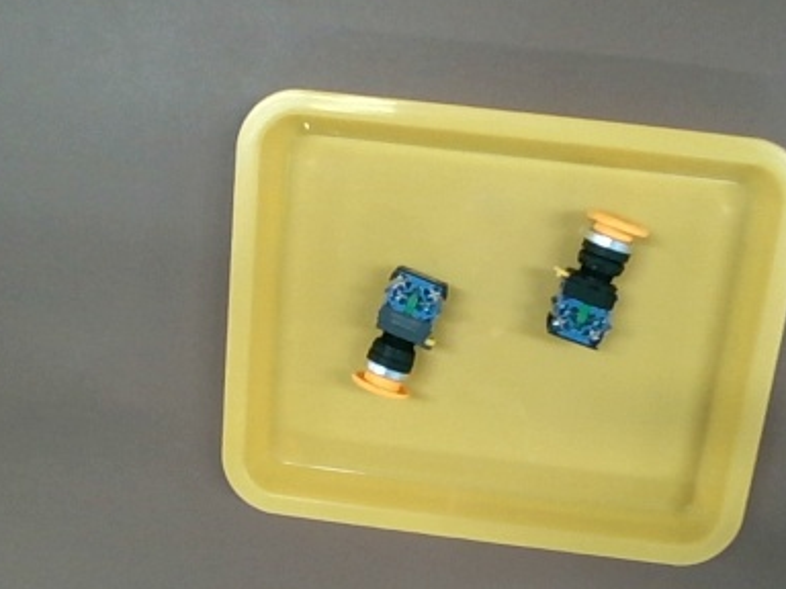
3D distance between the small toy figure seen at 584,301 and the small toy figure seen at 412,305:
10.2 centimetres
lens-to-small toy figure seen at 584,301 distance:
47.0 centimetres
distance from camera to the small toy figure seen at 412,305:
47.8 centimetres
